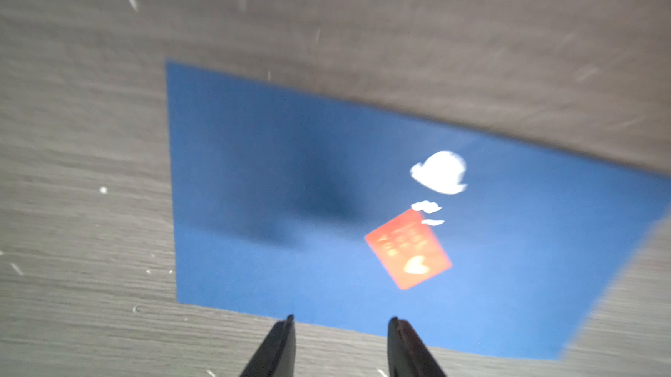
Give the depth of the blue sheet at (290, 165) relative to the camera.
It's about 108 millimeters away.
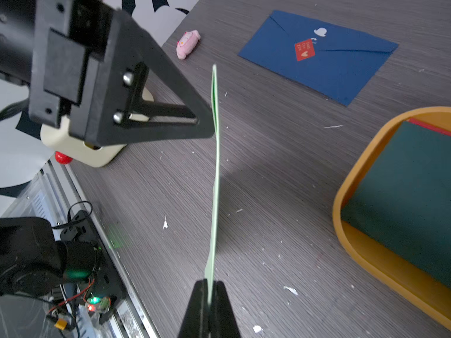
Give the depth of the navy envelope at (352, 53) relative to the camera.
It's about 301 millimeters away.
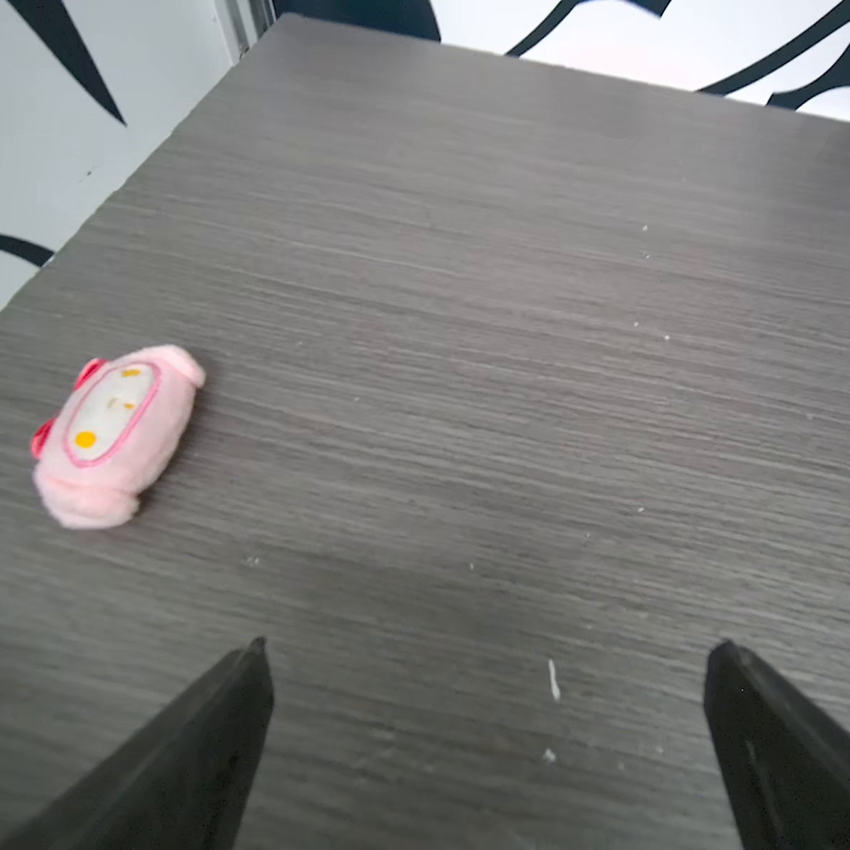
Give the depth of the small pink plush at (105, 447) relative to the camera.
It's about 150 millimeters away.
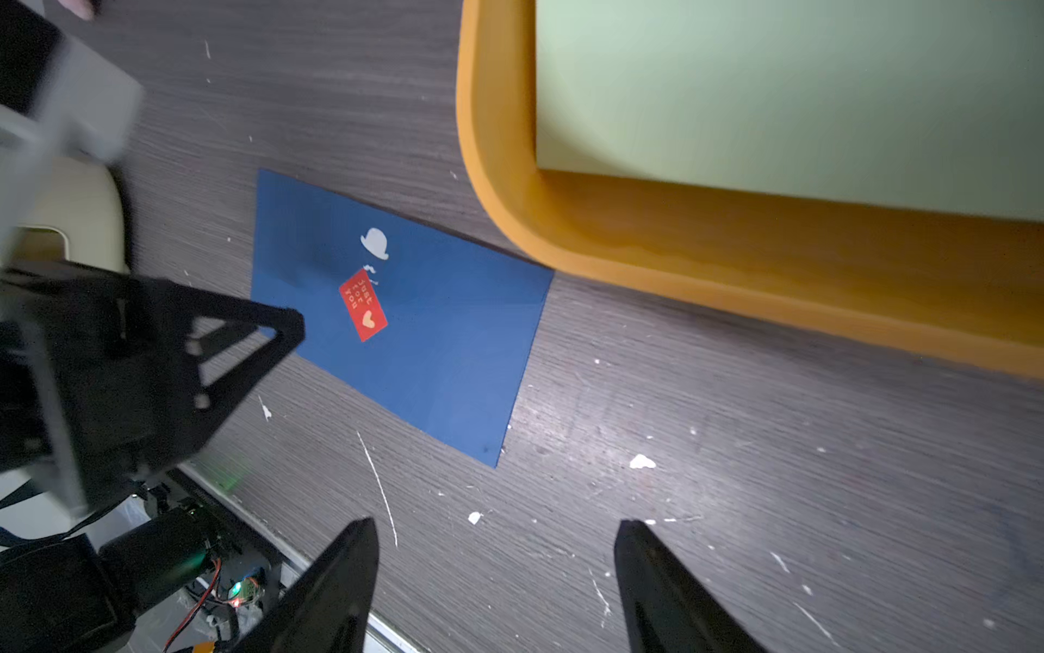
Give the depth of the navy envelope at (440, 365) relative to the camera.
It's about 218 millimeters away.
